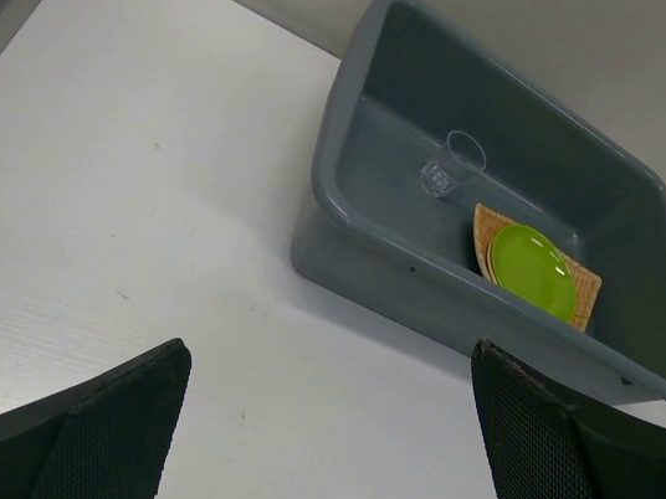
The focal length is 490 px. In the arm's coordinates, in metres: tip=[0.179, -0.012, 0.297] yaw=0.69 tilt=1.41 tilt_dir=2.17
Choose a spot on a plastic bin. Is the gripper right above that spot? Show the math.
Plastic bin: pixel (389, 246)
Spot straight below the gripper: (157, 470)
Gap right in the picture ~ 0.124 m
Gap up in the picture ~ 0.162 m
Picture right, in the arm's axes = (cos(yaw), sin(yaw)) = (cos(0.69), sin(0.69)) = (0.771, 0.637)
Picture up, in the arm's axes = (-sin(yaw), cos(yaw)) = (-0.637, 0.771)
Move = gap right * picture right + gap up * picture up = 0.124 * (0.771, 0.637) + 0.162 * (-0.637, 0.771) = (-0.008, 0.204) m
Target = tip + move = (0.179, -0.012) + (-0.008, 0.204) = (0.171, 0.192) m
Distance to move = sqrt((-0.008)**2 + 0.204**2) = 0.204 m
Lined up (within 0.02 m)? 0.204 >= 0.02, so no
